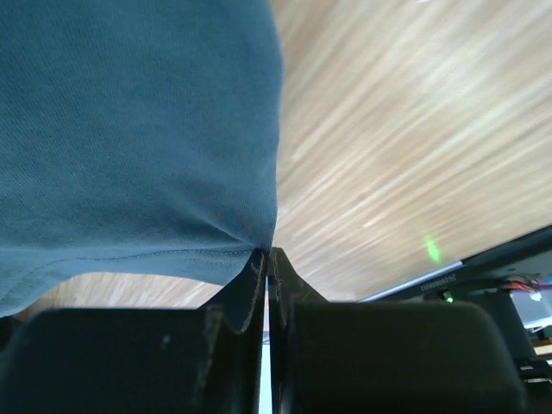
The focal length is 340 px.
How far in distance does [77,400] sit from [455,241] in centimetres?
22.9

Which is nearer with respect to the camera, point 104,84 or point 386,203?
point 104,84

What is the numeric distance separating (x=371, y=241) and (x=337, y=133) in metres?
0.10

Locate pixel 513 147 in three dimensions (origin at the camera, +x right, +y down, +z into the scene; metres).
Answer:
(0.090, -0.024, 0.128)

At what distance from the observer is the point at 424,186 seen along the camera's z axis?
147 millimetres

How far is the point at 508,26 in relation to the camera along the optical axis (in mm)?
82

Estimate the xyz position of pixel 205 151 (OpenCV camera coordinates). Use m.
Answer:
(-0.023, -0.018, 0.109)

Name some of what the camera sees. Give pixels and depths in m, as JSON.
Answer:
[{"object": "slate-blue t-shirt", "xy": [130, 130], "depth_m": 0.099}]

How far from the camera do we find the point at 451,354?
0.03 metres

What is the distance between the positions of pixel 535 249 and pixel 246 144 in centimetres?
23.8

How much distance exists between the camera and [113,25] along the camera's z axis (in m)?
0.07

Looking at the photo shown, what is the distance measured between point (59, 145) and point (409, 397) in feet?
0.36

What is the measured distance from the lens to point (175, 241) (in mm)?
152

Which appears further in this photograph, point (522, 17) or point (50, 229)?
point (50, 229)

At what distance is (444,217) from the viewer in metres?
0.18

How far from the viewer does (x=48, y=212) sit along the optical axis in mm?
125

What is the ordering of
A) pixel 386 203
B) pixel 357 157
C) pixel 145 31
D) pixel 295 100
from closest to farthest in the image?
pixel 145 31 < pixel 295 100 < pixel 357 157 < pixel 386 203

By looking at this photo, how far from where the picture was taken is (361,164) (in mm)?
127
